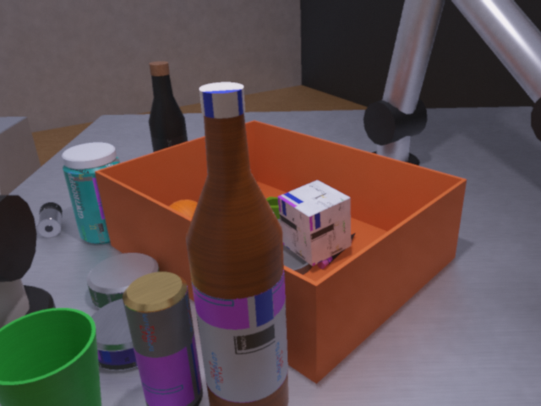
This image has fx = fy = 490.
What distance is the battery at (49, 220) from the camera at?
[1] 1.60 metres
[2] 0.76 metres
2
Is the can at (117, 276) less than 0.38 metres from the camera?
[1] Yes
[2] No
2
what depth is the bottle at (237, 266) at
[1] 0.66 metres
[2] 0.36 metres
[3] 0.10 metres
[4] 0.19 metres
2
The point at (149, 183) further away than the point at (156, 231)?
[1] No
[2] Yes
2
The point at (245, 326) and the bottle at (237, 266): distance?
[1] 0.09 metres
[2] 0.06 metres
2
The can at (117, 276) is how far from the point at (315, 277)?
[1] 0.06 metres
[2] 0.25 metres
[3] 0.12 metres
[4] 0.03 metres
2
Distance of the point at (453, 233) from the lens?
[1] 0.64 metres
[2] 1.32 metres
[3] 1.89 metres
[4] 0.92 metres
1
